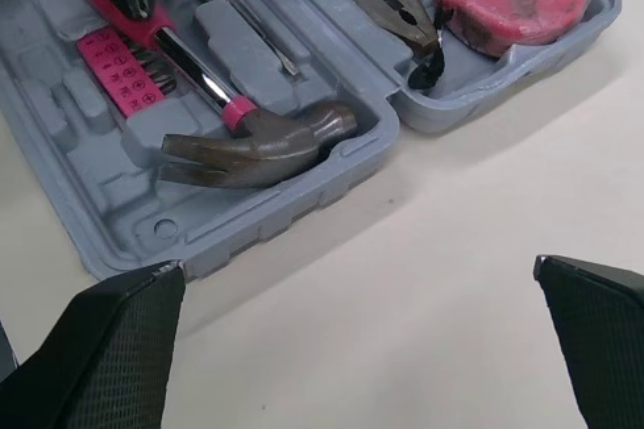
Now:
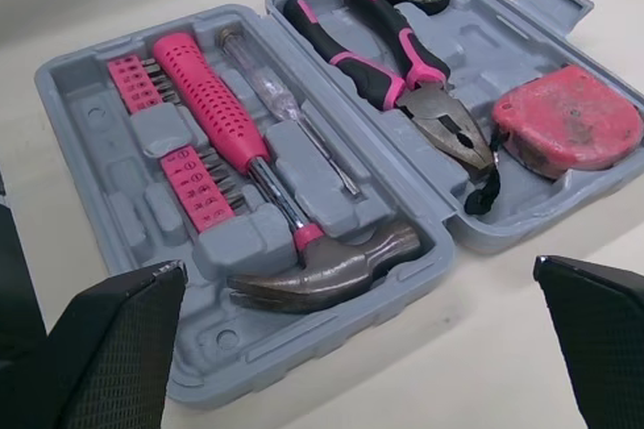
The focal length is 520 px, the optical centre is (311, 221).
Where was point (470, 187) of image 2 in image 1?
[414, 64]
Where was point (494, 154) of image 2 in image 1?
[438, 32]
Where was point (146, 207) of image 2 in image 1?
[66, 94]
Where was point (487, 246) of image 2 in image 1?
[433, 124]
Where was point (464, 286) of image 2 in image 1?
[410, 164]
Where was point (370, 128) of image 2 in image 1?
[308, 6]
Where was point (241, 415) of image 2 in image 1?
[185, 301]
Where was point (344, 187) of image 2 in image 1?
[282, 67]
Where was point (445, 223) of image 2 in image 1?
[389, 99]
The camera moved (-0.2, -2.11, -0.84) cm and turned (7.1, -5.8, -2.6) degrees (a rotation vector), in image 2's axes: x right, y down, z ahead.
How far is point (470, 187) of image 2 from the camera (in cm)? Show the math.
Match in image 1: (414, 64)
Lens distortion: small
Without the rotation = (414, 64) rotated by (-7.1, 5.8, 2.6) degrees = (472, 135)
Shift in y = 135 - 187 = -52 px
Pixels from centre = 135 - 221 = -86 px
Depth = (focal length * move down - pixels from centre * move ahead) / shift = (520 * (-2.11) - (-86) * (-0.84)) / (-52) = (-1097.2 - 72.24) / (-52) = -1169.44 / (-52) = 22.5 cm
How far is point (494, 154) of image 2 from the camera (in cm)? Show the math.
Match in image 1: (438, 32)
Lens distortion: small
Without the rotation = (438, 32) rotated by (-7.1, 5.8, 2.6) degrees = (497, 105)
Shift in y = 105 - 154 = -49 px
Pixels from centre = 105 - 221 = -116 px
Depth = (focal length * move down - pixels from centre * move ahead) / shift = (520 * (-2.11) - (-116) * (-0.84)) / (-49) = (-1097.2 - 97.44) / (-49) = -1194.64 / (-49) = 24.4 cm
